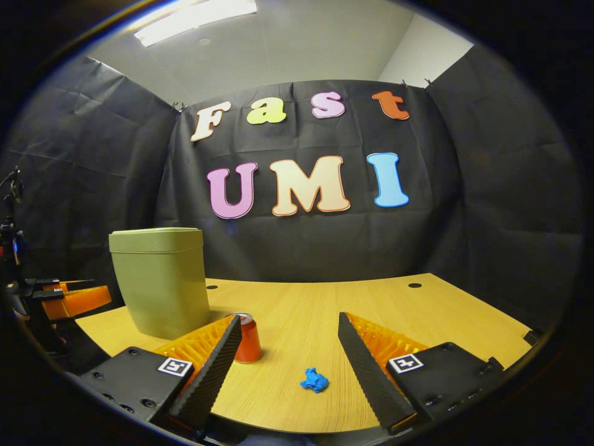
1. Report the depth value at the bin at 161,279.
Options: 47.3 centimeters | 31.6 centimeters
31.6 centimeters
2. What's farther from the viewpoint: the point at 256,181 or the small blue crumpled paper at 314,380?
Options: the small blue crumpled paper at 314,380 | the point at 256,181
the point at 256,181
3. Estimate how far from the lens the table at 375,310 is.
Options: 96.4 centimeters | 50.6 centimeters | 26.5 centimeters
50.6 centimeters
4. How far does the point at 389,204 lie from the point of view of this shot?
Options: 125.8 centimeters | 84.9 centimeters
84.9 centimeters
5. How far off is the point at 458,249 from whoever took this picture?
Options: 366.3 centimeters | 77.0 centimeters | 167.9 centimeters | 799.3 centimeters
77.0 centimeters
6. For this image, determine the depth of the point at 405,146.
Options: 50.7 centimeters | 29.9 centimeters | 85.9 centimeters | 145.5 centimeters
85.9 centimeters
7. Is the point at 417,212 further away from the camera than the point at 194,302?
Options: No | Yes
Yes
